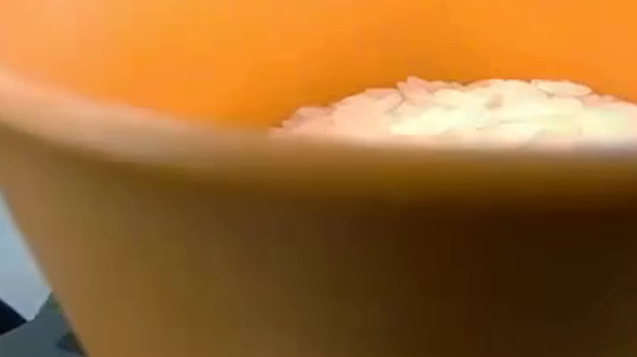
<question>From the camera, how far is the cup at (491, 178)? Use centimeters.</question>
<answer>3.2 centimeters.</answer>
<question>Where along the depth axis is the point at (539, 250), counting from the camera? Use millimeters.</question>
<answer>The camera is 34 millimeters from the point at (539, 250).</answer>
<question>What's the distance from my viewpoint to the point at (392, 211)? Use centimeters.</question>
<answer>It's 3.4 centimeters away.</answer>
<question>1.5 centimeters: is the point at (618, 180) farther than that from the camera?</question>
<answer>Yes</answer>
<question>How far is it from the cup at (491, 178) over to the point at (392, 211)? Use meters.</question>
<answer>It comes to 0.006 meters.</answer>
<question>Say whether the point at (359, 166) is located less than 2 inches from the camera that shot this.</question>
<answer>Yes</answer>
